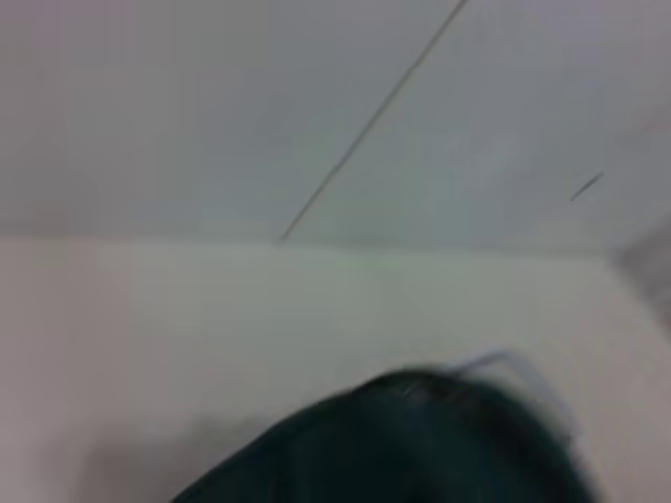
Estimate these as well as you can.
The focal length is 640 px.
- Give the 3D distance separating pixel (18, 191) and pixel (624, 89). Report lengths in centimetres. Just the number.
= 51.7
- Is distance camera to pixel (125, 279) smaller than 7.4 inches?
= nope
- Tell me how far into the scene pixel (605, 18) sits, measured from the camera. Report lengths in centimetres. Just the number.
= 49.7
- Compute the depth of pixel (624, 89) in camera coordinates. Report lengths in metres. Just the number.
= 0.596
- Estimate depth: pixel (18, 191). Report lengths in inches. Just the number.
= 15.7
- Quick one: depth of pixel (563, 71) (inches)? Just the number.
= 21.0
